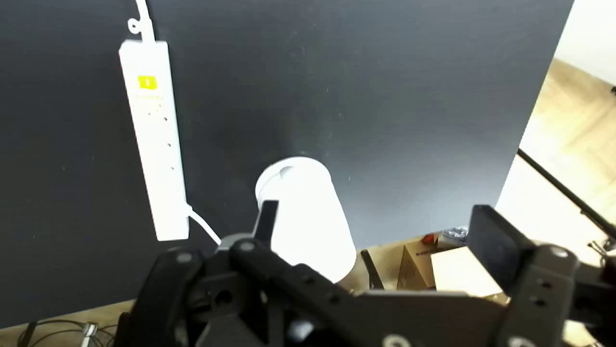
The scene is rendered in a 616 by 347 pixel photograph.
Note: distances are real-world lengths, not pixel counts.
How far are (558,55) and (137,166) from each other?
1.423 m

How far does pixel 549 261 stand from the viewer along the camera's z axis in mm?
110

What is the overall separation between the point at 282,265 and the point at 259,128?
1.511 ft

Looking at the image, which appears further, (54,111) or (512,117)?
(512,117)

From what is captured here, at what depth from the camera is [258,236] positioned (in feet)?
0.413

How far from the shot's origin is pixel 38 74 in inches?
17.21

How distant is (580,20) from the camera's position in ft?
3.779

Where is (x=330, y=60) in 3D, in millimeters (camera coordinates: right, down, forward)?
(30, -165, 508)

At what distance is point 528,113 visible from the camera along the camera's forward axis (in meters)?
0.652

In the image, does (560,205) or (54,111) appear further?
(560,205)

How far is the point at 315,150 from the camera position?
59.3cm

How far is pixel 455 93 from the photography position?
59.0cm

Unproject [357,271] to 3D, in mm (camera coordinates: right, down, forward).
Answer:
(287, 579, 2127)

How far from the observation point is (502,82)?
23.52 inches

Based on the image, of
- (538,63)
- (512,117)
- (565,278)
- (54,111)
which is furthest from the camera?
(512,117)

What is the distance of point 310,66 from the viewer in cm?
50.6

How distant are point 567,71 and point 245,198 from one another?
5.767 ft

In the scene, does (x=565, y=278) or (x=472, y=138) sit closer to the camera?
(x=565, y=278)

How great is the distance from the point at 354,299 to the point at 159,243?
0.641m

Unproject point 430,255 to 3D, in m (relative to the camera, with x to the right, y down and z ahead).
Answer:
(0.602, 0.397, 1.760)

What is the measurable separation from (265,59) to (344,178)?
262 millimetres

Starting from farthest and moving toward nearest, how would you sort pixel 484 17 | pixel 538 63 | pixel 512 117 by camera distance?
pixel 512 117
pixel 538 63
pixel 484 17

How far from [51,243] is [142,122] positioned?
1.021ft
